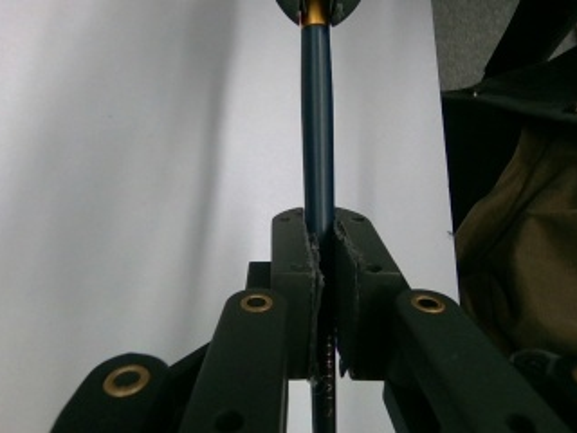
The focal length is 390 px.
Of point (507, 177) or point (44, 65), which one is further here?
point (507, 177)

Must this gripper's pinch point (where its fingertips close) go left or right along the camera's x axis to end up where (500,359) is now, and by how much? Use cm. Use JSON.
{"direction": "right", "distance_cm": 2.3}

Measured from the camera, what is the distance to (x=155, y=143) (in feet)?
0.633

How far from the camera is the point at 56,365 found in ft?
0.515

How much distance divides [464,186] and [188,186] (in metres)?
0.247

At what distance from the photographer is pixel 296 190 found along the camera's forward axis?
0.194m

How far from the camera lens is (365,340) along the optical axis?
3.12 inches

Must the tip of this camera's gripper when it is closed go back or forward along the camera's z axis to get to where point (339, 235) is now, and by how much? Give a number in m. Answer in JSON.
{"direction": "back", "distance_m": 0.020}

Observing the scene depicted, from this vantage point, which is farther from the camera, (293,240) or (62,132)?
(62,132)

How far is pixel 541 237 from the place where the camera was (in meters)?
0.268

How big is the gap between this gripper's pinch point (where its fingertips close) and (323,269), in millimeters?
17

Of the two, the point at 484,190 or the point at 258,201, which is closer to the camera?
the point at 258,201

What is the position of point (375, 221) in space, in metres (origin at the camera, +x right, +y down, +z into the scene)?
(0.043, 0.002, 0.194)

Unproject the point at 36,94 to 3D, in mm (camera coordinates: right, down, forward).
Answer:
(-126, -61, 193)

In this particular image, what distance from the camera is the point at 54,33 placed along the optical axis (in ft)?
0.675

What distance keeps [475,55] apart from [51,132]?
47.61 inches

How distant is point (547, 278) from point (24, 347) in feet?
0.978

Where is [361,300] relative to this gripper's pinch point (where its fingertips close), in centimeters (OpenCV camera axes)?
(0.6, 0.9, -3.6)

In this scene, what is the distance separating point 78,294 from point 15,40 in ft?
0.462

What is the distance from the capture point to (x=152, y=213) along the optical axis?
18.2cm

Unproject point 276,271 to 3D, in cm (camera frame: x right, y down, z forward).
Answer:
(-0.2, 1.1, 8.0)

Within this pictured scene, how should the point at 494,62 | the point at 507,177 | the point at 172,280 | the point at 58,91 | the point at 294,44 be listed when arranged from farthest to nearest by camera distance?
the point at 494,62, the point at 507,177, the point at 294,44, the point at 58,91, the point at 172,280

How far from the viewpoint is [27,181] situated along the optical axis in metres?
0.179

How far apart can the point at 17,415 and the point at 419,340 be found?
0.540 ft

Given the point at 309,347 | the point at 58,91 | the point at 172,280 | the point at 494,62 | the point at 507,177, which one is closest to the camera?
the point at 309,347

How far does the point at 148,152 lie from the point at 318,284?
0.139 metres

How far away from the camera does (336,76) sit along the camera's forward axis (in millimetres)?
219
